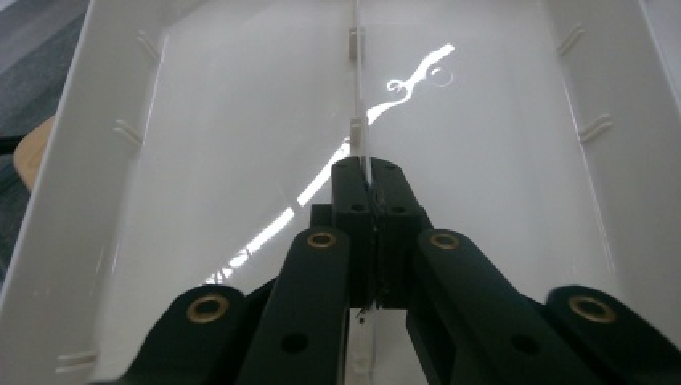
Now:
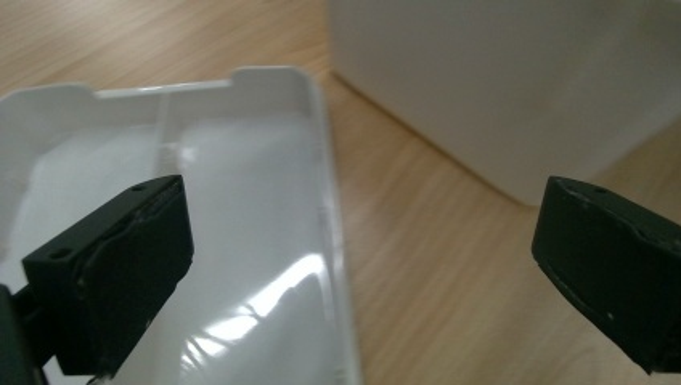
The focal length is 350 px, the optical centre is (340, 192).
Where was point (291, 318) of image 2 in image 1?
hidden
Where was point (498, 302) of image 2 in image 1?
hidden
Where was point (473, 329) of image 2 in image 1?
hidden
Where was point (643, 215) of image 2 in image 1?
on the gripper
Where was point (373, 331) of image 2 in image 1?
hidden
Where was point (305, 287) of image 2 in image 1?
hidden
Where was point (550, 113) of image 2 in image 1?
out of view
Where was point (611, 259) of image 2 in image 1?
on the gripper
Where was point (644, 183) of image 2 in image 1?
out of view
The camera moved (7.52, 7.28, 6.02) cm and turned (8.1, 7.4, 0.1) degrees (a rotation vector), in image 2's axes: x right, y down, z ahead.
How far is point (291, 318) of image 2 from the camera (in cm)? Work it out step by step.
Same point in image 1: hidden, so can't triangulate
Depth ≈ 16.3 cm
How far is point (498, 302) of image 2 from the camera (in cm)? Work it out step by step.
Same point in image 1: hidden, so can't triangulate
Depth ≈ 16.6 cm
